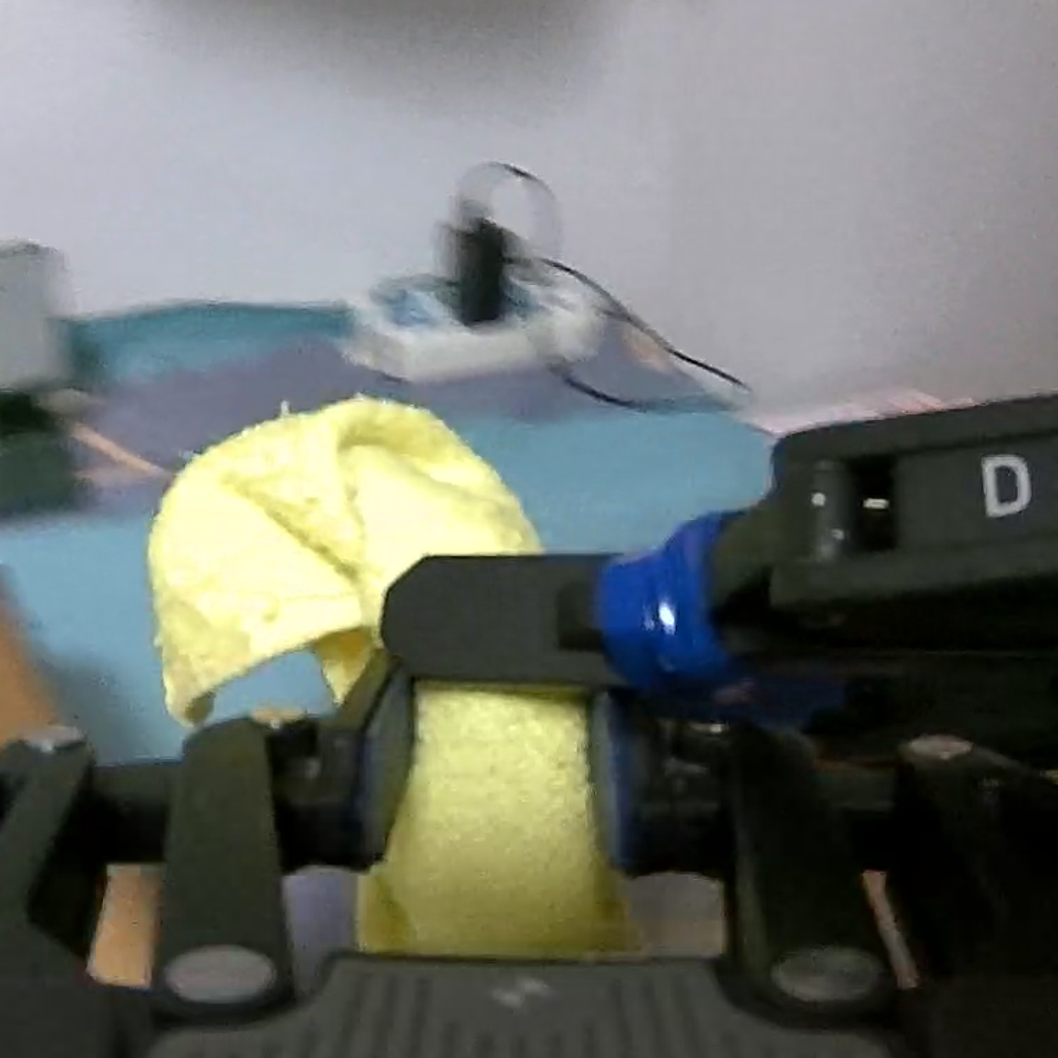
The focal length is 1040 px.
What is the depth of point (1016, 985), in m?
0.05
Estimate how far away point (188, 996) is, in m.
0.05
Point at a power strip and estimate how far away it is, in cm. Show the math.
Pixel: (408, 334)
Endpoints: (348, 338), (604, 307)
Size in pixels = √((604 - 348)² + (338 - 307)²) = 258 px
True size ≈ 18.2 cm
Distance = focal length · true size / size in pixels = 1040 · 18.2 / 258 = 73.4 cm
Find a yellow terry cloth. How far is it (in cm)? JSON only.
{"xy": [492, 843], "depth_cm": 12.2}
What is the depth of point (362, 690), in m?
0.12
